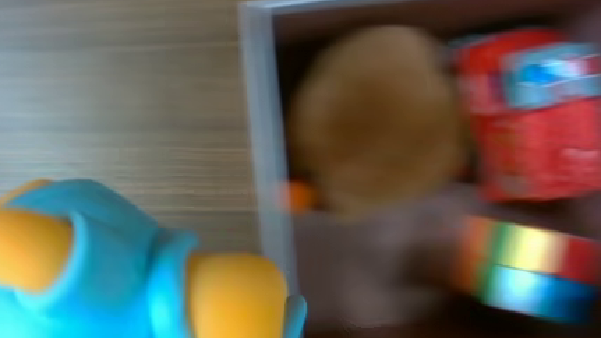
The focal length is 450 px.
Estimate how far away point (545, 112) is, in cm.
22.9
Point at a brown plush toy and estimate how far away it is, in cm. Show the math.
Position in the image: (375, 122)
Edges: (370, 28), (381, 206)
Size in pixels = √((381 - 370)² + (206 - 28)²) = 178 px
Physical size ≈ 9.1 cm
Distance from the camera = focal length · physical size / size in pixels = 450 · 9.1 / 178 = 23.0 cm
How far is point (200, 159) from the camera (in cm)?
30.0
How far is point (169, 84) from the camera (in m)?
0.30
